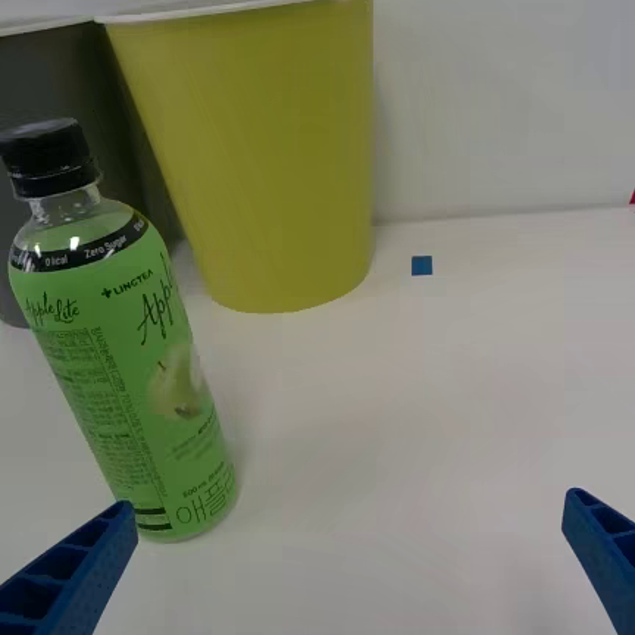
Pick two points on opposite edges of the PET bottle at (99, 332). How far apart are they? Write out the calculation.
Real span ≈ 6.0 cm
Edges: (46, 358), (179, 295)
Apparent span = √((179 − 46)² + (358 − 295)²) = 147 px
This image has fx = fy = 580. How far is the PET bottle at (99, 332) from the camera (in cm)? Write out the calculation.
Distance = focal length × real span / apparent span = 580 × 6.0 / 147 = 23.7 cm
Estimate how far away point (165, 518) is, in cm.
28.8
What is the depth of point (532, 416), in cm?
35.5
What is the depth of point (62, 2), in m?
0.514
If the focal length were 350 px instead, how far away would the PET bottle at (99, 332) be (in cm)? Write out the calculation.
Distance = focal length × real span / apparent span = 350 × 6.0 / 147 = 14.3 cm
